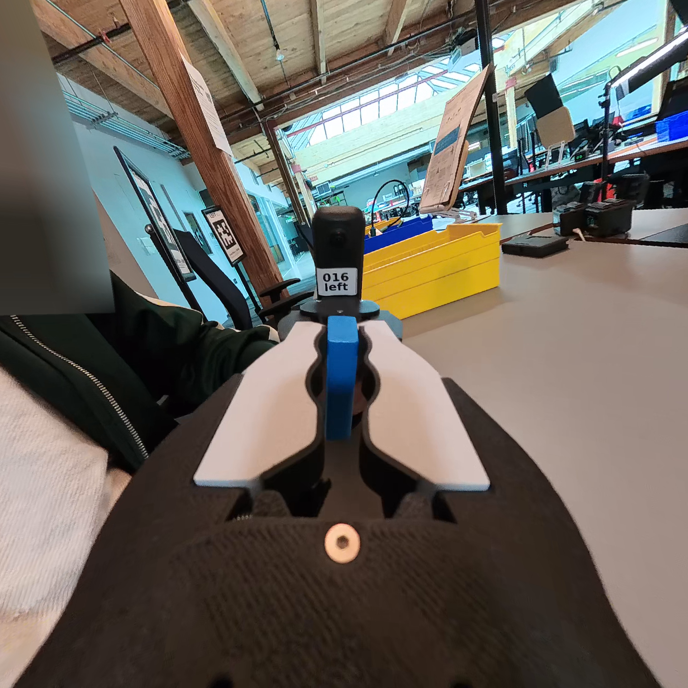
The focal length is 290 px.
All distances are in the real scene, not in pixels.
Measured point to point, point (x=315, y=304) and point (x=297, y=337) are 0.156 meters apart.
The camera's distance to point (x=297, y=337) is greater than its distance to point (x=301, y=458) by 0.047 meters.
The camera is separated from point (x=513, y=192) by 2.897 meters.
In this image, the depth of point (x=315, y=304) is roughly 0.268 meters.
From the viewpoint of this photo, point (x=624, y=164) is 2.325 meters away.
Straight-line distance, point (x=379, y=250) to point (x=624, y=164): 3.014 meters.
